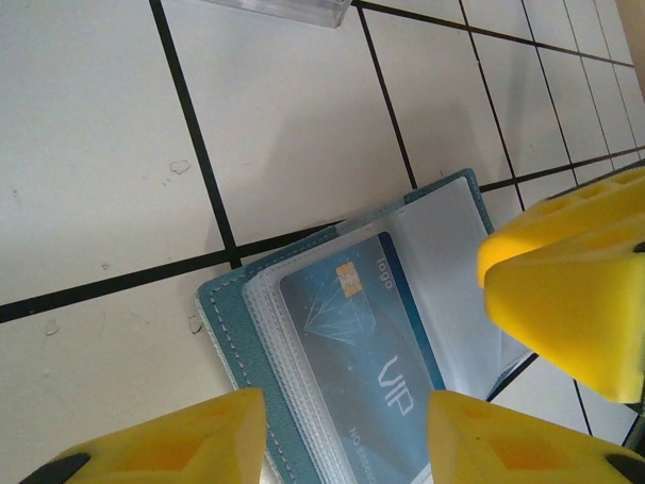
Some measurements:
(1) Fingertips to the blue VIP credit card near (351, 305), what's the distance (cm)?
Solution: 5.7 cm
